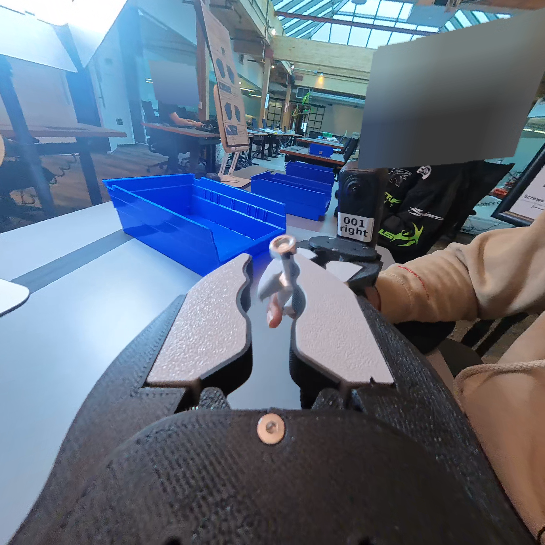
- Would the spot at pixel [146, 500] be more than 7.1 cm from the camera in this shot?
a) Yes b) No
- b) No
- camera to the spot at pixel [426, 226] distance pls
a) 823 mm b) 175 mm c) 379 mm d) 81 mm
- a) 823 mm
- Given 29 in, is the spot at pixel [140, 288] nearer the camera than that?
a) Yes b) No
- a) Yes
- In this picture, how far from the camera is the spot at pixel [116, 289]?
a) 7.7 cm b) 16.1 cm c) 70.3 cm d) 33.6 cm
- d) 33.6 cm
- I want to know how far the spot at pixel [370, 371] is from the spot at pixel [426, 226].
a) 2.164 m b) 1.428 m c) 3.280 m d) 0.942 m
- d) 0.942 m
